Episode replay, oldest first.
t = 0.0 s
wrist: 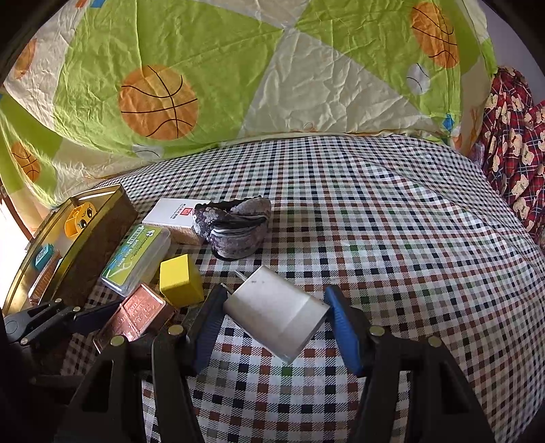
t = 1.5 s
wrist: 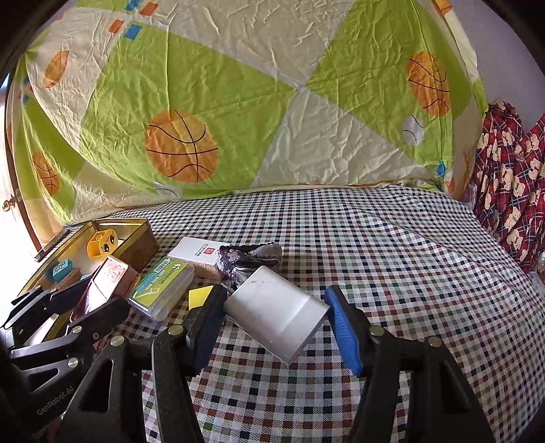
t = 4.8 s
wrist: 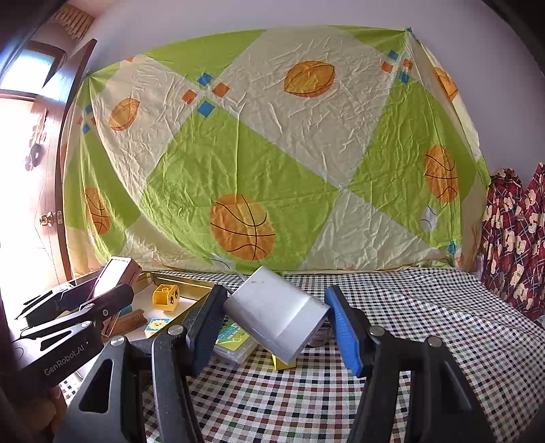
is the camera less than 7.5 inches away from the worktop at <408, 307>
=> No.
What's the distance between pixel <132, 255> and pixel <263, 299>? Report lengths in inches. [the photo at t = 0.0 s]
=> 5 inches.
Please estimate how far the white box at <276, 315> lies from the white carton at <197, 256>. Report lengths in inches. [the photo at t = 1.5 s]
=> 6 inches.
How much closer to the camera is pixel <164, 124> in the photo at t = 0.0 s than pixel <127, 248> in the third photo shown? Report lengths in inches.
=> 9 inches.
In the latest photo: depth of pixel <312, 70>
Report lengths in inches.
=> 16 inches.
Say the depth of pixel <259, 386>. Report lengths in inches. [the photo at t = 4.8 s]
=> 7 inches.
